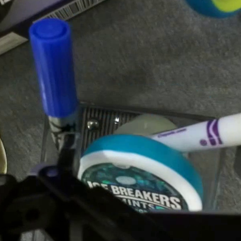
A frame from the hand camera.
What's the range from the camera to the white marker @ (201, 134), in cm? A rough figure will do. 15 cm
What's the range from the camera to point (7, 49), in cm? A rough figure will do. 21 cm
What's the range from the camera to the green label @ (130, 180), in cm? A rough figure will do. 15 cm
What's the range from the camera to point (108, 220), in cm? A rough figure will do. 8 cm
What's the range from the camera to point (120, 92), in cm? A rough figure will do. 23 cm
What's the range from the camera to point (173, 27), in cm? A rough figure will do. 22 cm
